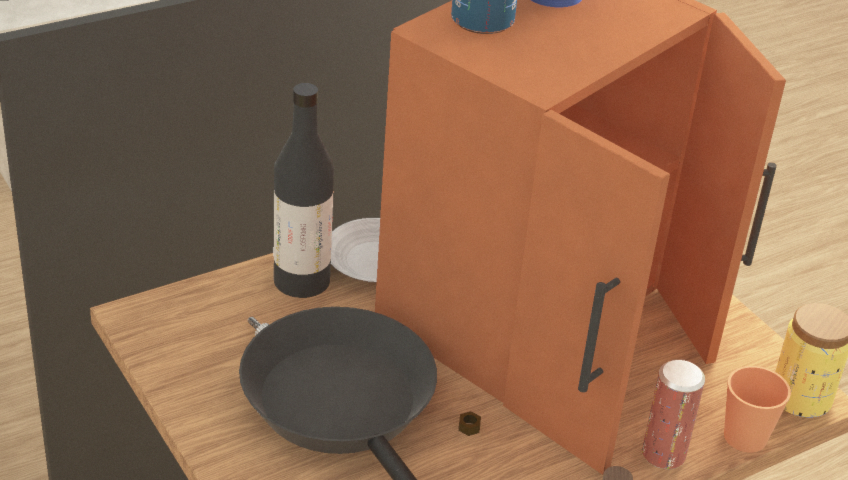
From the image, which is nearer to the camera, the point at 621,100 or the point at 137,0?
the point at 621,100

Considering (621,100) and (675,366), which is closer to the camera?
(675,366)

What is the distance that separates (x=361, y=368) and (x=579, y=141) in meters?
0.476

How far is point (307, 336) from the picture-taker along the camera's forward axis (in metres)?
1.869

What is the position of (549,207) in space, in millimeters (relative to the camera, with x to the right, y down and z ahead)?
(137, -36, 1606)

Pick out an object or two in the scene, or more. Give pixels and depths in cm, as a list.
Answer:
- cup (753,406): 172.2 cm
- nut (469,427): 176.3 cm

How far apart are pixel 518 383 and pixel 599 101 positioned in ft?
1.336

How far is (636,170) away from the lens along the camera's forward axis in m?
1.491

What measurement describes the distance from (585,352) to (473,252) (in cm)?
20.6

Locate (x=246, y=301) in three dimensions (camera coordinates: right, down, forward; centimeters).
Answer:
(-23.4, 8.1, 194.2)

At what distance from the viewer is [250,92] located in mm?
2187

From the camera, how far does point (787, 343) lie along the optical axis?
179.7 cm

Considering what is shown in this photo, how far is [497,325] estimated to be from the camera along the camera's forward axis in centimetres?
176.4

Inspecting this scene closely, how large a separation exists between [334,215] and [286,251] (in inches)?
20.13

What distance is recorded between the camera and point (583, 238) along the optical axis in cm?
158.8

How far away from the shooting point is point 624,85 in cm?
189.2

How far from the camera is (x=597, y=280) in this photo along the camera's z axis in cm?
159.9

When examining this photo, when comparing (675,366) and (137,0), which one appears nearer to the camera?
(675,366)
